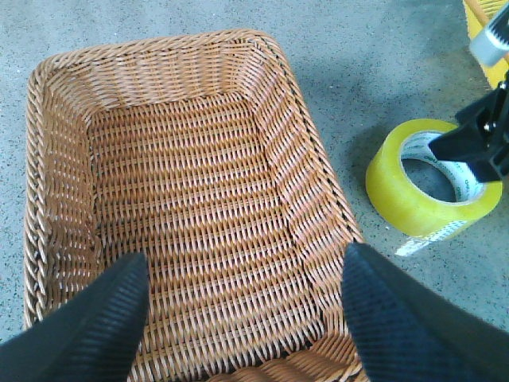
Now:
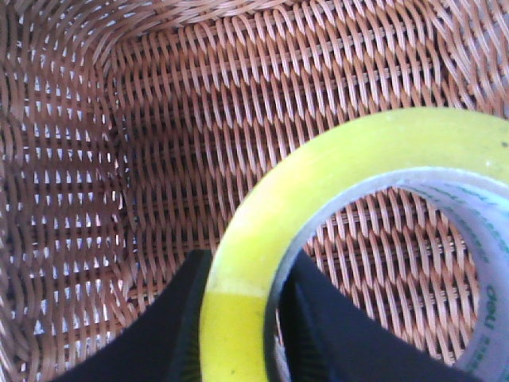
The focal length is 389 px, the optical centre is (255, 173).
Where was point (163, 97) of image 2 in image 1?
[120, 137]
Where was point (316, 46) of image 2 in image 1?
[200, 116]
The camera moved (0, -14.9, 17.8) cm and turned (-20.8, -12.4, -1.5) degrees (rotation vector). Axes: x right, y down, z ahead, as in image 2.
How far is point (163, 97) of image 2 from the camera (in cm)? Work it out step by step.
In image 1: (120, 137)
Lens distortion: small
Without the rotation = (120, 137) rotated by (20.8, 12.4, 1.5) degrees = (204, -15)
Disparity in y = -15 - 97 = -112 px
Pixels from centre = -15 - 173 = -188 px
Depth = (focal length · move down - pixels from centre · move ahead) / disparity = (389 · (-14.9) - (-188) · 17.8) / (-112) = (-5796.1 - (-3346.4)) / (-112) = -2449.7 / (-112) = 21.9 cm
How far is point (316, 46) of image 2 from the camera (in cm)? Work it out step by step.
In image 1: (200, 116)
Lens distortion: small
Without the rotation = (200, 116) rotated by (20.8, 12.4, 1.5) degrees = (288, -44)
Disparity in y = -44 - 46 = -90 px
Pixels from centre = -44 - 173 = -217 px
Depth = (focal length · move down - pixels from centre · move ahead) / disparity = (389 · (-14.9) - (-217) · 17.8) / (-90) = (-5796.1 - (-3862.6)) / (-90) = -1933.5 / (-90) = 21.5 cm
